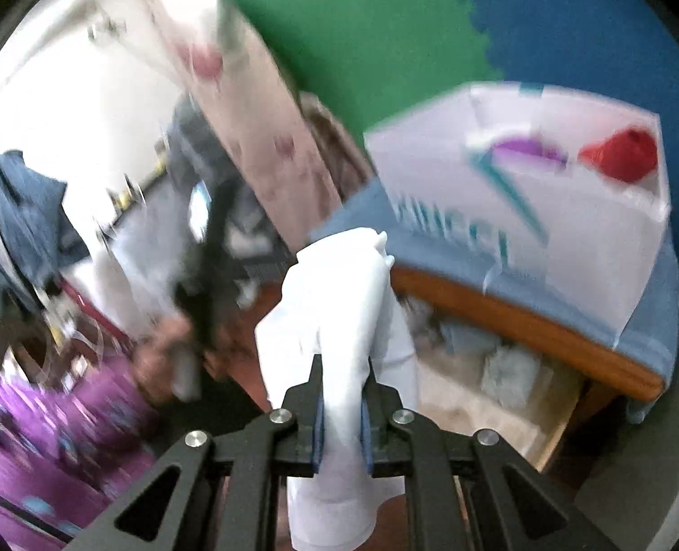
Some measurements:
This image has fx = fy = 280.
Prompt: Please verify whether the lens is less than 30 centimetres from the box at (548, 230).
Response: yes

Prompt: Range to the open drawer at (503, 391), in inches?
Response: Close to 12.8 inches.

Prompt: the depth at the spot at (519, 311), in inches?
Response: The camera is 7.5 inches from the spot at (519, 311).

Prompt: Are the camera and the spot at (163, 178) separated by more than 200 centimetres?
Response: no

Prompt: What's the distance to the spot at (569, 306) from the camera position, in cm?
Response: The camera is 16.0 centimetres from the spot at (569, 306).

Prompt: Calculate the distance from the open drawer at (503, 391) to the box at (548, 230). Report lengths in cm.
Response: Somewhere around 28.2 centimetres.

